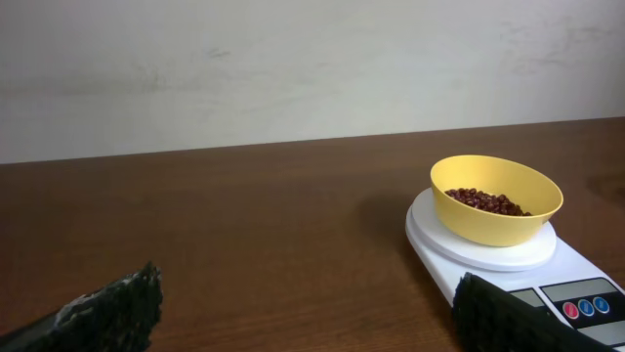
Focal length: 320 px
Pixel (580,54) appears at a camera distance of 640 mm.
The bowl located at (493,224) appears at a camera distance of 279 mm.
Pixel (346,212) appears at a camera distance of 423 mm.
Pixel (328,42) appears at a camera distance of 556 mm.
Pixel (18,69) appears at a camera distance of 500 mm.
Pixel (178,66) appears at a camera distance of 537 mm.
